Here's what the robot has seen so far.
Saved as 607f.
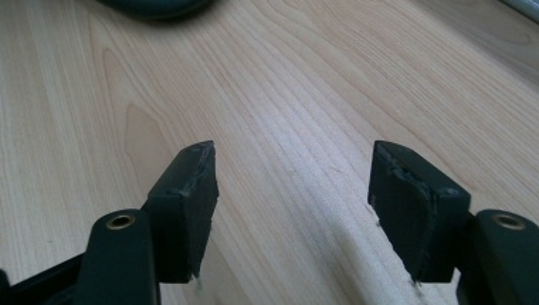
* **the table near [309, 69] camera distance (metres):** 0.19
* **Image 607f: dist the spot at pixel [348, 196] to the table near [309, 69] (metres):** 0.08
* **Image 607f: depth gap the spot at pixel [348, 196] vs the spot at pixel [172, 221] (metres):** 0.08
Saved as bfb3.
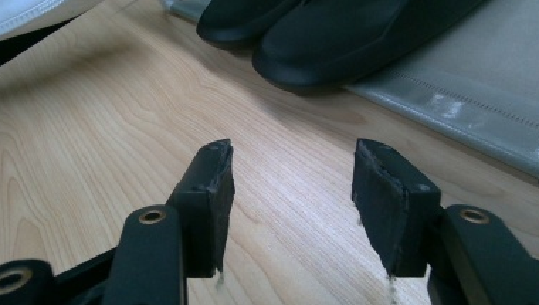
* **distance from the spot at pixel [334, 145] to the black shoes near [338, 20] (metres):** 0.09
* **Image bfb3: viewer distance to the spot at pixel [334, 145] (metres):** 0.20
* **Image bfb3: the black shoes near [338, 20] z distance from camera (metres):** 0.21
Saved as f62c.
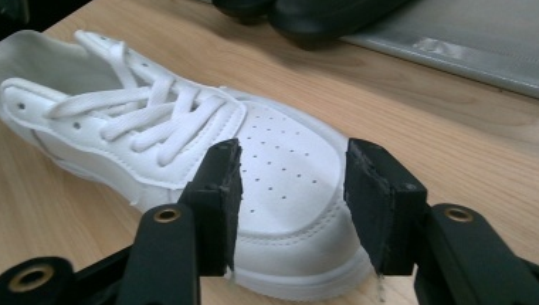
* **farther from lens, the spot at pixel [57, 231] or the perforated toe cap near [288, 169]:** spot at pixel [57, 231]
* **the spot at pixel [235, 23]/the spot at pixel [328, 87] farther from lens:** spot at pixel [235, 23]
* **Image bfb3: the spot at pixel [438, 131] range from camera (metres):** 0.18
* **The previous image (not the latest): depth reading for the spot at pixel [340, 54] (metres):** 0.19
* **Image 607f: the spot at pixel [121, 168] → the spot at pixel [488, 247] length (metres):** 0.17
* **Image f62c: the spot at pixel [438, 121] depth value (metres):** 0.20
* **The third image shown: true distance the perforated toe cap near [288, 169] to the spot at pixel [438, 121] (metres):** 0.13
